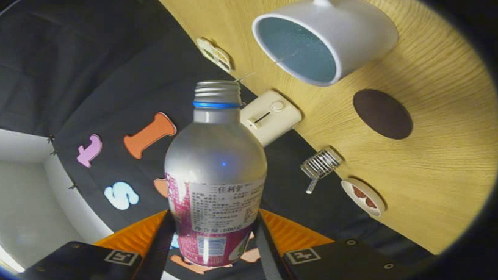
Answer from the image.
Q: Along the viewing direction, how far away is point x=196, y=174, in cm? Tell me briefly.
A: Looks like 9 centimeters.
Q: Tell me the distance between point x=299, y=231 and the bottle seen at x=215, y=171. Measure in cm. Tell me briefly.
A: It's about 7 centimeters.
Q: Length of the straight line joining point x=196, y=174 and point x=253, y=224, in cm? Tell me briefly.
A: About 7 centimeters, straight-line.
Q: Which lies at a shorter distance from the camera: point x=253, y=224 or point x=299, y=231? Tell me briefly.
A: That's point x=299, y=231.
